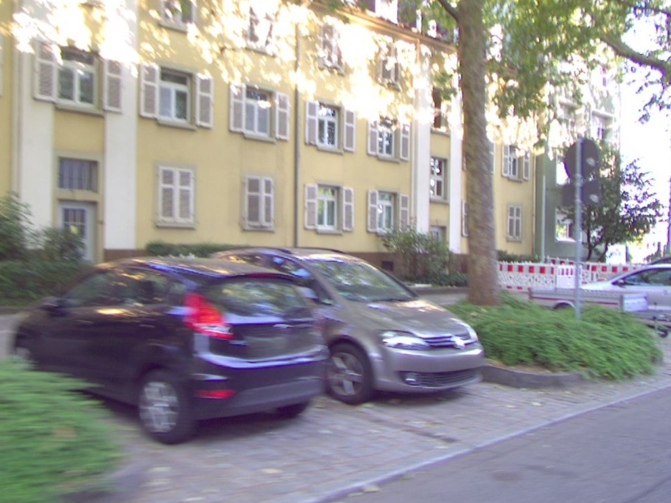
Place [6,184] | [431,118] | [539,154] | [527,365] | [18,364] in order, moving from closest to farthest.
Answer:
1. [18,364]
2. [527,365]
3. [6,184]
4. [431,118]
5. [539,154]

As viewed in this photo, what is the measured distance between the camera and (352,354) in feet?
23.3

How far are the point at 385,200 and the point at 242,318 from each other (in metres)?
22.8

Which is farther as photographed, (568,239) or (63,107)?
(568,239)

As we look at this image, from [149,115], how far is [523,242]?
22.2 m

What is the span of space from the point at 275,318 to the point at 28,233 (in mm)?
9937

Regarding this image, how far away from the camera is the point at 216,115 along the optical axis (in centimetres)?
2107

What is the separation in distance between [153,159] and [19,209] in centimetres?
437

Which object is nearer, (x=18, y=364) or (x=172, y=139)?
(x=18, y=364)

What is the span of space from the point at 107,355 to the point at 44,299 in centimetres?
122

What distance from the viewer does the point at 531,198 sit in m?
36.1

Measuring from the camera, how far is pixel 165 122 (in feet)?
64.4

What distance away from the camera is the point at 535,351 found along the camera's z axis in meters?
8.94

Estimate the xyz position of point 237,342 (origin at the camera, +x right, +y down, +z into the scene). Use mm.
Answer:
(-781, 693, 5247)

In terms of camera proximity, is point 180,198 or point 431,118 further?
point 431,118

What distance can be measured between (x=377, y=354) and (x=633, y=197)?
30985mm

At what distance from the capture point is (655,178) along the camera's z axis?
34.7 m

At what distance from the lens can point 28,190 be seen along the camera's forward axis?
16.4m

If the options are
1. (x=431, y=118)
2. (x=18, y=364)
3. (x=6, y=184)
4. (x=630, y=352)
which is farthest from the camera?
(x=431, y=118)

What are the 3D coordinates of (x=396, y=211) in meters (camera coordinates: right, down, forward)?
(2.41, -1.59, 28.08)

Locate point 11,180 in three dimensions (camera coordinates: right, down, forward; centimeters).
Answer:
(-824, -175, 1617)

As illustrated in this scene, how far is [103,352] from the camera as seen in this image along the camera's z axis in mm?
5741

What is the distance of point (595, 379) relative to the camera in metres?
8.85
